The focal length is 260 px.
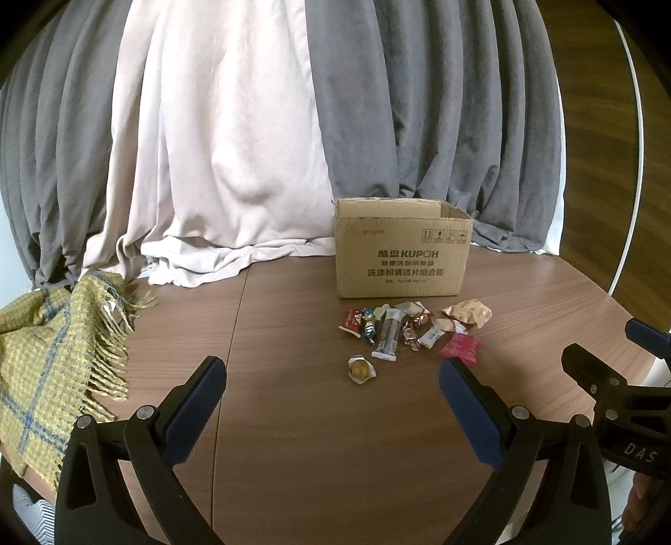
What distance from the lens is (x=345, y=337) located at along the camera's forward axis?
1.241 feet

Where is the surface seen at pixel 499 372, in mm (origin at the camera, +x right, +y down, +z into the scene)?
(235, 123, 290)

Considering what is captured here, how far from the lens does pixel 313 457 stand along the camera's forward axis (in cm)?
22.2

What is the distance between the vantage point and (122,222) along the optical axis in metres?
0.453

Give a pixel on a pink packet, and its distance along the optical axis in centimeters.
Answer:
[461, 348], 30.8 centimeters

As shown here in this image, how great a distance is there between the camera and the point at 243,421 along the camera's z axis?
0.842 feet

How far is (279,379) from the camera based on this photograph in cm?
31.3

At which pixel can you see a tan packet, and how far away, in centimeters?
(467, 312), 36.4 centimeters

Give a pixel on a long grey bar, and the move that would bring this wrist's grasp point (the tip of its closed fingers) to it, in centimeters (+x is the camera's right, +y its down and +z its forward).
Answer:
(387, 335), offset (7.9, 3.7, 22.6)

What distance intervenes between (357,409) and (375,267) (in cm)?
23.1

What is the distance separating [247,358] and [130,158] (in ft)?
1.631

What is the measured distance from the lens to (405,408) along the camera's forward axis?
267 millimetres

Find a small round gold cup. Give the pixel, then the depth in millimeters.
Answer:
(360, 368), 313 millimeters

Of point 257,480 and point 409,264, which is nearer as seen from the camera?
point 257,480

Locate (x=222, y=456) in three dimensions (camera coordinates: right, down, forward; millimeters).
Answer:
(-120, 188, 215)

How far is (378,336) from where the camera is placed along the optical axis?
0.374 meters

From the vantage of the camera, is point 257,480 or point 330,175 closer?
point 257,480

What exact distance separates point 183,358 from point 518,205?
0.885 meters

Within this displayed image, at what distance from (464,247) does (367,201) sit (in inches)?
8.48

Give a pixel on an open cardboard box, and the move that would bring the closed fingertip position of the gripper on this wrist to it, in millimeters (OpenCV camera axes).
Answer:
(402, 251), offset (114, -88, 272)

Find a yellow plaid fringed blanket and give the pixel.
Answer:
[50,357]

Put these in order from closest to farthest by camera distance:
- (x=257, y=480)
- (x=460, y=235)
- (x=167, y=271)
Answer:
(x=257, y=480), (x=460, y=235), (x=167, y=271)

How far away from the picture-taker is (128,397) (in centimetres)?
26.3
